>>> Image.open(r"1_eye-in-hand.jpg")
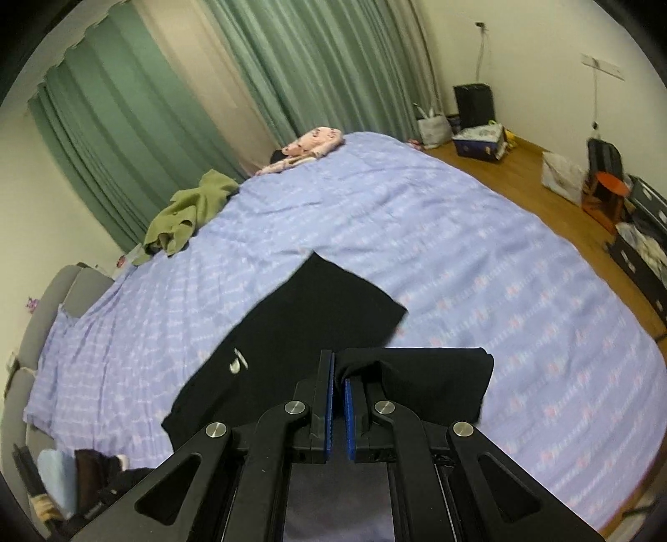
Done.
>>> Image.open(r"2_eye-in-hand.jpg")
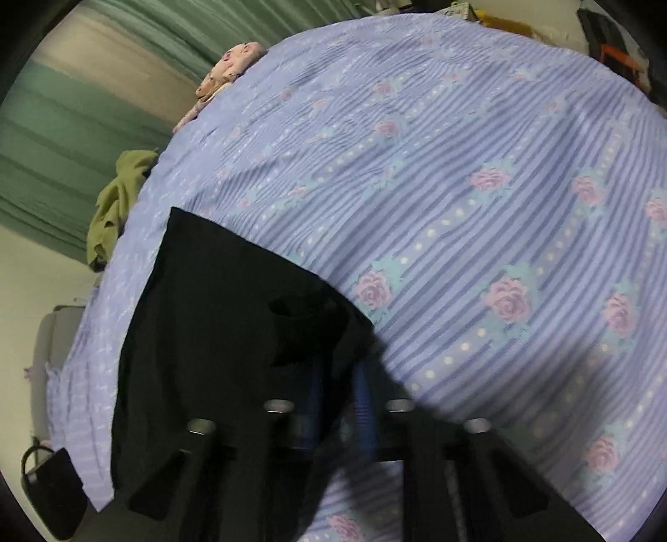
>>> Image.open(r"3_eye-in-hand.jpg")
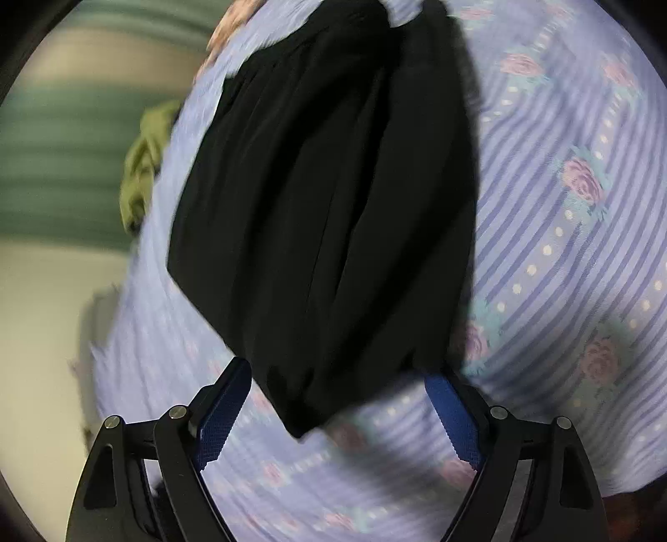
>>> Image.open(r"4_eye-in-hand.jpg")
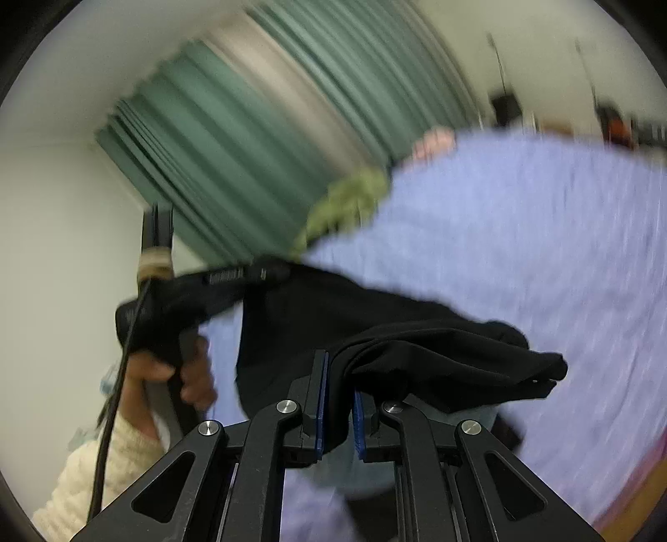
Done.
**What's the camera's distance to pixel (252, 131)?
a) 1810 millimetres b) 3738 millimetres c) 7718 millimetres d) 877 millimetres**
a

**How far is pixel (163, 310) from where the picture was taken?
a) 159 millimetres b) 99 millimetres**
a

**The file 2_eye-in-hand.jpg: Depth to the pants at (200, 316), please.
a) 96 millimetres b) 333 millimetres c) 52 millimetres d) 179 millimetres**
d

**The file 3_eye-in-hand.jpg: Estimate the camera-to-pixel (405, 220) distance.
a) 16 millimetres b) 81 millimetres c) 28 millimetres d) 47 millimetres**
b

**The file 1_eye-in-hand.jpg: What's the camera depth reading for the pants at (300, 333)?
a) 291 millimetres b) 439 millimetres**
b

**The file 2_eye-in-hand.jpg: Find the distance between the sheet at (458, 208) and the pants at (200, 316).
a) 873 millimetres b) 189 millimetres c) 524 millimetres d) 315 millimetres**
b

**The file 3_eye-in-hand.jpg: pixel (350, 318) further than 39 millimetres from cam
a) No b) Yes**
b

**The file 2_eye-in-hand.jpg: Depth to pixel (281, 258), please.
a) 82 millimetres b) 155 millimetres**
b

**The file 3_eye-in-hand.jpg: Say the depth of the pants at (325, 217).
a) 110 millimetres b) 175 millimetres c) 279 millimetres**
a

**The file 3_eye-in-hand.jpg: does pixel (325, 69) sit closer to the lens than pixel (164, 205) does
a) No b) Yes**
b

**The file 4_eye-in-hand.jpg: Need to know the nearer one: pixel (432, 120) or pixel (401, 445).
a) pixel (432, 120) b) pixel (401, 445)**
b

